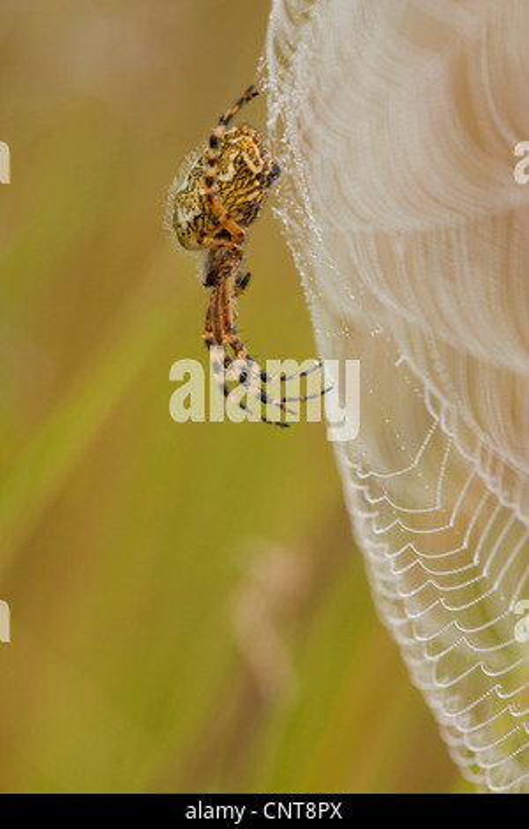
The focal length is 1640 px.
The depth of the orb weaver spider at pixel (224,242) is sixteen centimetres.
